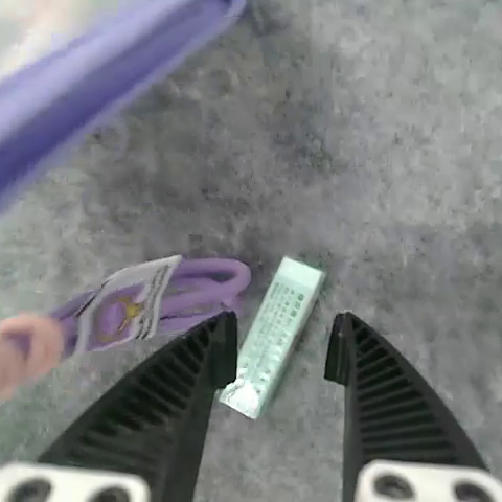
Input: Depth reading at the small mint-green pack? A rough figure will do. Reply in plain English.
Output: Approximately 171 mm.
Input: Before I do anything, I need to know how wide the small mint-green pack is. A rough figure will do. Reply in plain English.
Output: Just about 17 mm.
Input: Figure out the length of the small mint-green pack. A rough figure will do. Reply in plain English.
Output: 59 mm end to end.
